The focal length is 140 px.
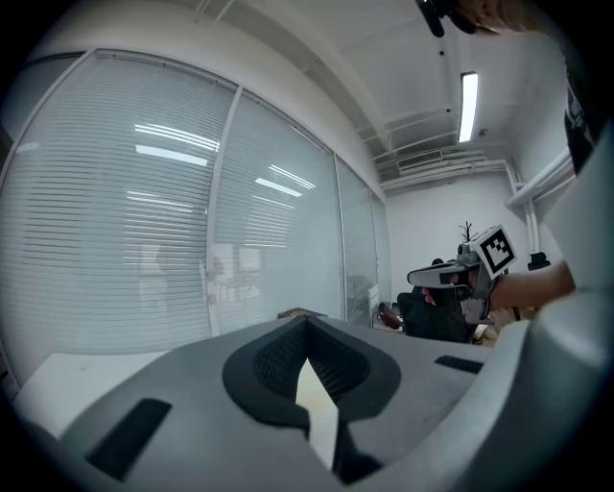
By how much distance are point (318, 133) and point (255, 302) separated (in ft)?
5.238

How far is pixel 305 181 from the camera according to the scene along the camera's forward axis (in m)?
1.052

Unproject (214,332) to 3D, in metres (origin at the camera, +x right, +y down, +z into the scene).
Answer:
(-0.394, 0.366, 0.499)

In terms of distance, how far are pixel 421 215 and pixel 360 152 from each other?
2006 mm

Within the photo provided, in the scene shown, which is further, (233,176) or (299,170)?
(299,170)

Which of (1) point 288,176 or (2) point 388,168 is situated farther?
(2) point 388,168

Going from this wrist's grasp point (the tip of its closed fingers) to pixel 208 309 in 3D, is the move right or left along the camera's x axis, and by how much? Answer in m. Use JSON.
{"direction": "left", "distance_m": 0.419}

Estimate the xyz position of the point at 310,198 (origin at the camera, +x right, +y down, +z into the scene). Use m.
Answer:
(0.023, -0.362, 1.074)

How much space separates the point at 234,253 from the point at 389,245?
3225 millimetres

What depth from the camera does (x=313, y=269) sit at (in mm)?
1026

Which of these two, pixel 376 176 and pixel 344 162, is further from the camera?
pixel 376 176

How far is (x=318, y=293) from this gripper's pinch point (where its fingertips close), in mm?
981

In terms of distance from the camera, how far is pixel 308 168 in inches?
43.08

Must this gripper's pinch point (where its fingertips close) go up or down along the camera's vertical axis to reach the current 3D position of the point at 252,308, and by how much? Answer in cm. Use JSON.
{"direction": "down", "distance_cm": 26.2}

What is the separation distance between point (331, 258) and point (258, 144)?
3.257ft

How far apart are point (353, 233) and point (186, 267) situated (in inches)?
59.67

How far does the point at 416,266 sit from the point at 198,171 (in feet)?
12.171

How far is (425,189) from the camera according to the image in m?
2.722

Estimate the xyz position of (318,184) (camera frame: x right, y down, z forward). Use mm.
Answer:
(91, -526, 1173)

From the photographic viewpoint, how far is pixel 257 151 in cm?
75.6

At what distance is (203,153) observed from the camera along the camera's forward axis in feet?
1.735

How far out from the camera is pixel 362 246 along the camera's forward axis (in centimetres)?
174.8

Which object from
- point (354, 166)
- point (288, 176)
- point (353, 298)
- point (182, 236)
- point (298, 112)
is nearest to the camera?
point (182, 236)

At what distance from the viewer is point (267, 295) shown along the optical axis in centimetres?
73.5

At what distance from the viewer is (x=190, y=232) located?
49.5 centimetres

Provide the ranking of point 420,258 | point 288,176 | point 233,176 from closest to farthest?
point 233,176 → point 288,176 → point 420,258

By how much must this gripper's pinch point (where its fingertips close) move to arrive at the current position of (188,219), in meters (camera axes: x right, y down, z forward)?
(-0.494, -0.161, 0.380)
